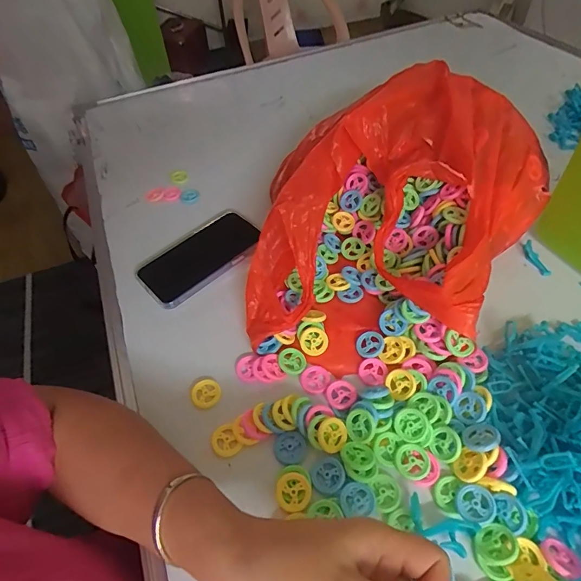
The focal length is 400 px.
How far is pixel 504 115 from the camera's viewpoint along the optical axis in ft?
1.538

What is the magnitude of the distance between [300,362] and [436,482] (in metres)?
0.164

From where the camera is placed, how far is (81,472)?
30.1 centimetres

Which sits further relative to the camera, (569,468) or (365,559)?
(569,468)

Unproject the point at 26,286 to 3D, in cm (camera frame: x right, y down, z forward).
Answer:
(-82.6, -1.3, 125.5)

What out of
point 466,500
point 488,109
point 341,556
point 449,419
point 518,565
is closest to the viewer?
point 341,556

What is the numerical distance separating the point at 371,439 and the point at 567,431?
0.155 metres

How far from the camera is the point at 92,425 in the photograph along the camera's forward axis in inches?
12.82

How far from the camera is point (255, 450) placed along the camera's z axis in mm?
365

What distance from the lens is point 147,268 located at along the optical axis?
508 millimetres

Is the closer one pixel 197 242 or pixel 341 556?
pixel 341 556

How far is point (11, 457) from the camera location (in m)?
0.290

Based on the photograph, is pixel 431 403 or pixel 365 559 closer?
pixel 365 559

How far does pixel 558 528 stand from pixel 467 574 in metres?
0.081

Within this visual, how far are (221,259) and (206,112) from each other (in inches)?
24.47

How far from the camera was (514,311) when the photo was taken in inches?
17.55

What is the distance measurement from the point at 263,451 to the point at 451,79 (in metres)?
0.482

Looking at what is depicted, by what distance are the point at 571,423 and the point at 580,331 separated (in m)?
0.132

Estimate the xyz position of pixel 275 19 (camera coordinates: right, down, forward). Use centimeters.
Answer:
(-5.4, -99.0, 146.1)

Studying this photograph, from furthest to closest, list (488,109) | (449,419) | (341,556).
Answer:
(488,109)
(449,419)
(341,556)

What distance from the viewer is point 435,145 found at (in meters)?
0.479

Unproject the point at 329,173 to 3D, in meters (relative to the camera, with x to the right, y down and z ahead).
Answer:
(0.044, -0.130, 0.446)

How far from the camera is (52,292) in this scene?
1.214 metres
